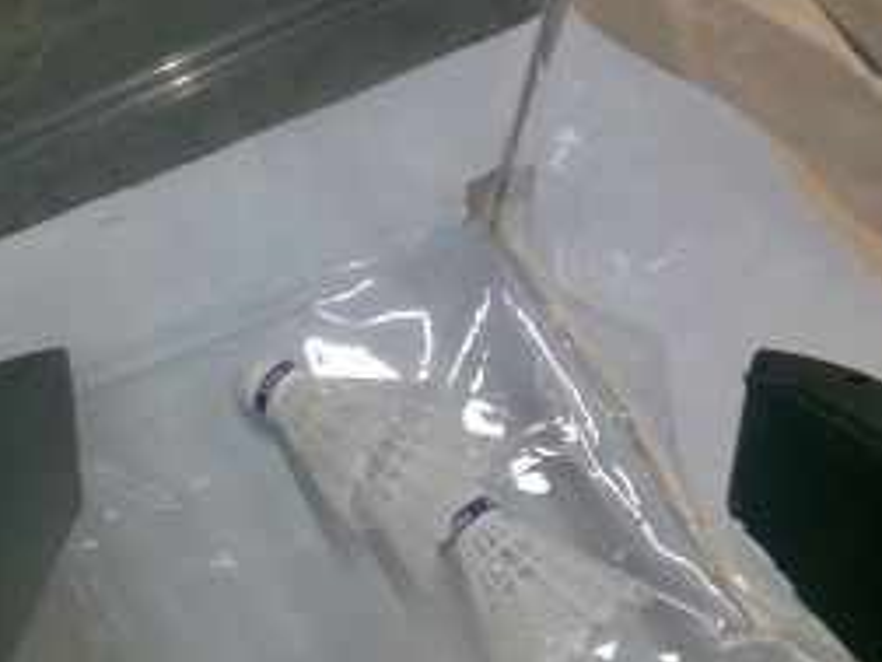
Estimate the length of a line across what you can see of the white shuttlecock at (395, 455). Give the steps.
Physical size ≈ 8.8 cm
Edge pixels: (287, 440), (502, 471)
Size in pixels = √((502 - 287)² + (471 - 440)²) = 217 px
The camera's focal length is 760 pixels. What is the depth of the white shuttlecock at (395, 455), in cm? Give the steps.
Distance from the camera = focal length × physical size / size in pixels = 760 × 8.8 / 217 = 30.8 cm
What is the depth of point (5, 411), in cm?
7.5
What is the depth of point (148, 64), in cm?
124.3
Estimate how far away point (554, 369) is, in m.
0.322
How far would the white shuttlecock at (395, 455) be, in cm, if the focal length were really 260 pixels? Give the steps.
Distance from the camera = focal length × physical size / size in pixels = 260 × 8.8 / 217 = 10.5 cm
